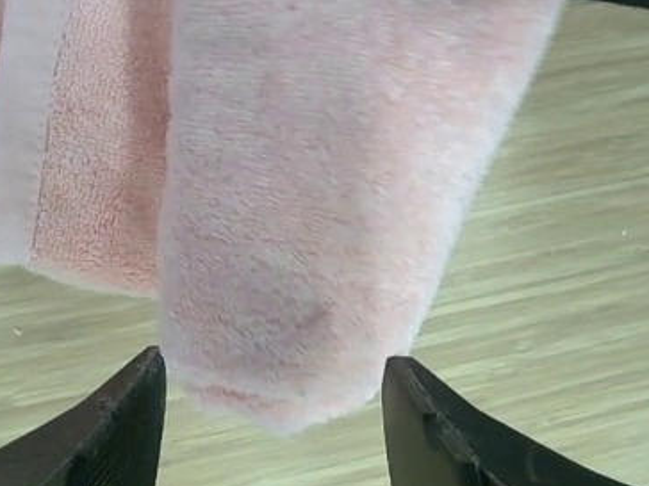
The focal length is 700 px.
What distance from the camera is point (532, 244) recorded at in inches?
10.31

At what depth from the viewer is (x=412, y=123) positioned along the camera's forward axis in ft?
0.56

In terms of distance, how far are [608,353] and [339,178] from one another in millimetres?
171

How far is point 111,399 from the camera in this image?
11.6cm

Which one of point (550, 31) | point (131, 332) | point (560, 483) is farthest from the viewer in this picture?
point (131, 332)

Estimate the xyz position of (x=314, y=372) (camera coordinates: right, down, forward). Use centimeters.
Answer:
(-0.3, 3.4, 18.4)

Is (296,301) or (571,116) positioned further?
(571,116)

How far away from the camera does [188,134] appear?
0.576 ft

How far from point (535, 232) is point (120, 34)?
0.16m

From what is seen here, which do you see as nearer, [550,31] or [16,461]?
[16,461]

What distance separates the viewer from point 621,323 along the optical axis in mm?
284

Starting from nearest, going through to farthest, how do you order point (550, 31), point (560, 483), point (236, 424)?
1. point (560, 483)
2. point (550, 31)
3. point (236, 424)

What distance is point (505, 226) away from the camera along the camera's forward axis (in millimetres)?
257

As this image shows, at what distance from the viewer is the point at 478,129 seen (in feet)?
0.56

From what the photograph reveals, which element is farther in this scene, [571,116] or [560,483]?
[571,116]

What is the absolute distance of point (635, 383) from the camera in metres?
0.30

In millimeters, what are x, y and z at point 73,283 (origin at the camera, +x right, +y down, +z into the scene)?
(-81, 13, 222)

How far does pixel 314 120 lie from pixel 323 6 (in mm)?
26

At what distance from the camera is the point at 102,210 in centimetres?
21.4

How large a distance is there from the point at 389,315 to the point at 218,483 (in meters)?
0.12

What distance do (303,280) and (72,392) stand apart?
110 millimetres

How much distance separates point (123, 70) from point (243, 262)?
0.07 metres

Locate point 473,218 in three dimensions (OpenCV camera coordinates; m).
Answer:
(0.053, -0.009, 0.252)
